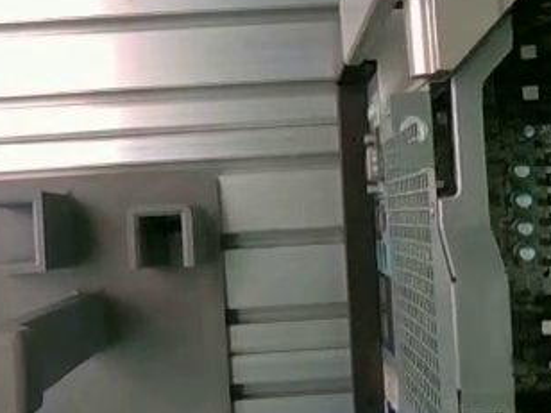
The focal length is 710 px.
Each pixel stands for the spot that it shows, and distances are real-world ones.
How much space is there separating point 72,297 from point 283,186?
0.397 feet

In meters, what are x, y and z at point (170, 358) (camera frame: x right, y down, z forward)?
(-0.054, 0.079, 0.371)

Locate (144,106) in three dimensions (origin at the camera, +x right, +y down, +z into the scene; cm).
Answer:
(-7.0, -5.3, 37.9)

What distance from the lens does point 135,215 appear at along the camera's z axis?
0.332m

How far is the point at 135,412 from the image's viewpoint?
370 millimetres

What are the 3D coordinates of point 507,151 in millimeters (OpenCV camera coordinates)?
(118, -28, 358)

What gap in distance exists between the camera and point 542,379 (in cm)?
35.5

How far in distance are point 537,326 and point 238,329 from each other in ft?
0.500

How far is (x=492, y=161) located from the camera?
35.8cm

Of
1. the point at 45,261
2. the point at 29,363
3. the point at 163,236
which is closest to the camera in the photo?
the point at 29,363

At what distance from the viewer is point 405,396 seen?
0.991 feet

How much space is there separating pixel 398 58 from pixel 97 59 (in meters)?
0.167

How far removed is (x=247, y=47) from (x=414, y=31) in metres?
0.173

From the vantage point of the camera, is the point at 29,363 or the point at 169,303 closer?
the point at 29,363

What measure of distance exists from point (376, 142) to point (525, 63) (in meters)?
0.085

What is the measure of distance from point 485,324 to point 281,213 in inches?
7.24

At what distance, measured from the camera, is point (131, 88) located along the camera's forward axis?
379 mm

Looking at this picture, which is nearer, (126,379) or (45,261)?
(45,261)

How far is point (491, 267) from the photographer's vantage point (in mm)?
209

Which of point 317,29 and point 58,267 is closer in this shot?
point 58,267

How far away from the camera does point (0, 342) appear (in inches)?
9.12

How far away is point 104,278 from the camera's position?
14.66 inches

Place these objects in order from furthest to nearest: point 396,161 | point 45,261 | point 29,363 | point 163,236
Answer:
point 163,236 > point 45,261 > point 396,161 > point 29,363
